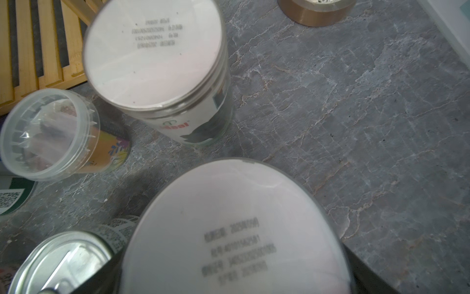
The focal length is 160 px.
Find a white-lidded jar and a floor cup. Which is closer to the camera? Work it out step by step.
White-lidded jar: at (155, 53), depth ~ 9.5 cm
Floor cup: at (57, 139), depth ~ 13.1 cm
Compare the depths: 9.5 < 13.1
Closer to the camera: white-lidded jar
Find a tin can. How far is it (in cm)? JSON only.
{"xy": [67, 258], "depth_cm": 10.9}
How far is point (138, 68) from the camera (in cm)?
9.4
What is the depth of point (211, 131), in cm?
14.9
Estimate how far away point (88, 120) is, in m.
0.132
